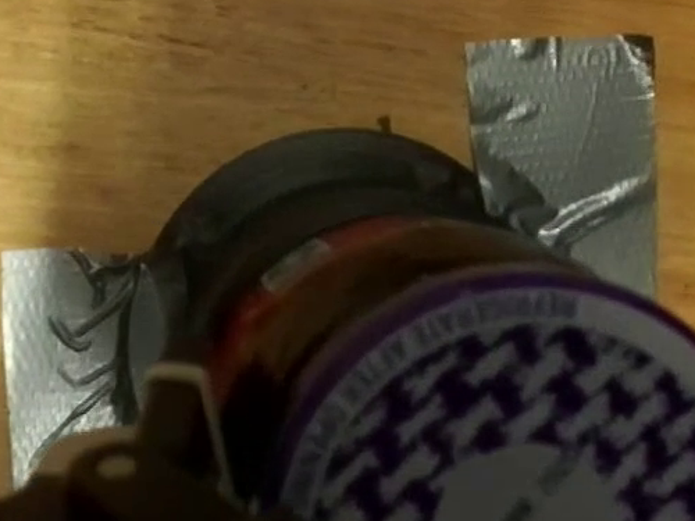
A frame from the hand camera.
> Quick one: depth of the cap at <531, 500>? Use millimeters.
The camera is 134 millimetres from the cap at <531, 500>.
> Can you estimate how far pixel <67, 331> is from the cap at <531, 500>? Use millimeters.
About 147 millimetres apart.
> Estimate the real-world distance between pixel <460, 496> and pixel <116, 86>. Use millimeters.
roughly 149 millimetres
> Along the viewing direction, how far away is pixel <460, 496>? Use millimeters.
Depth: 132 millimetres.
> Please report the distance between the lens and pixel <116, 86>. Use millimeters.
It's about 242 millimetres away.
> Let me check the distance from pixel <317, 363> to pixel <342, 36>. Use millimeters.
They're about 135 millimetres apart.
